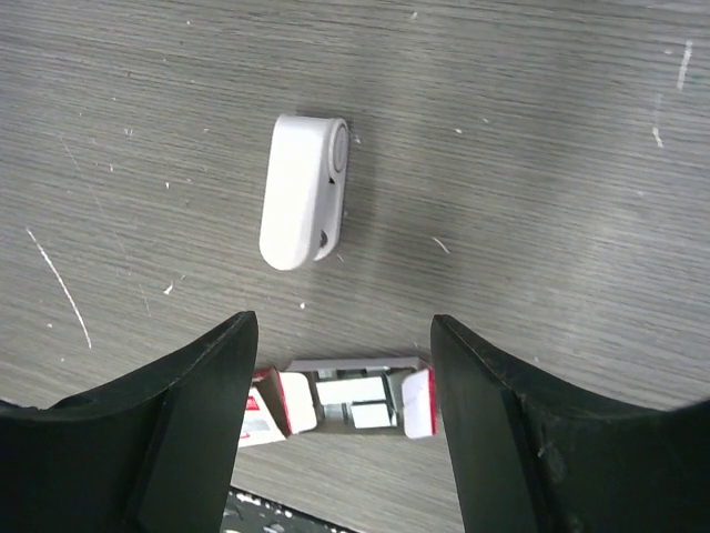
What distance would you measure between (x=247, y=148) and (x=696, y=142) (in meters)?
0.191

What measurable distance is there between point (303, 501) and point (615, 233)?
21.9 cm

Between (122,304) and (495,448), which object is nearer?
(495,448)

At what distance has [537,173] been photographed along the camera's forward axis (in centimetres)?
18.5

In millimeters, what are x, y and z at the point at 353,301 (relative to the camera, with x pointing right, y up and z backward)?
(2, -15, -218)

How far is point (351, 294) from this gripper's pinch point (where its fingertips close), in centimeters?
6.9

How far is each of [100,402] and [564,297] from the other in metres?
0.184

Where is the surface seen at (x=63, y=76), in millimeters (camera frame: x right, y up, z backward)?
(-150, 103, -227)

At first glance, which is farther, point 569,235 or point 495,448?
point 569,235

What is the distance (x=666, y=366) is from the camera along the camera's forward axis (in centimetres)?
19.1

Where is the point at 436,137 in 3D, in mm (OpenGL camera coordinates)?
(38, 59, -191)

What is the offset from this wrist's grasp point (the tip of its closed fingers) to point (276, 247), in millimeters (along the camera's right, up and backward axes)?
(-27, 28, -28)

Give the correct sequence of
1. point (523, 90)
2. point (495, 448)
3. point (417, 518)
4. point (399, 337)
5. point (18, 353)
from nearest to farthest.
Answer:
point (495, 448)
point (523, 90)
point (399, 337)
point (417, 518)
point (18, 353)

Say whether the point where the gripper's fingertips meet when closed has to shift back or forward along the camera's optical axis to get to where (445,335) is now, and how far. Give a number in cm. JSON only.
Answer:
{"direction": "back", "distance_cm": 1.9}

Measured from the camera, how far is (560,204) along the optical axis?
0.186 metres

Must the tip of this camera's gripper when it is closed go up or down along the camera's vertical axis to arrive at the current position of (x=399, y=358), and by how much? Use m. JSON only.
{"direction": "down", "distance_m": 0.025}

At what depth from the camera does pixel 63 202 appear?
0.246m

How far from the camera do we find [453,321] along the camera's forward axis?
5.26 inches

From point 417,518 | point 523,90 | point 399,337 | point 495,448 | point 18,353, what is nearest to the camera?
point 495,448

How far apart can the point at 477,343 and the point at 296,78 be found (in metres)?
0.150

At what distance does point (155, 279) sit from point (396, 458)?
16.5cm

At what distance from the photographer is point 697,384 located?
190mm

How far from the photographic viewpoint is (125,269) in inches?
9.69

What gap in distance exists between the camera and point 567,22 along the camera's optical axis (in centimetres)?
17.0

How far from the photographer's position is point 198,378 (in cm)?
9.4

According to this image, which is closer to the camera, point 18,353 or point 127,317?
point 127,317

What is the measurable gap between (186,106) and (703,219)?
236mm
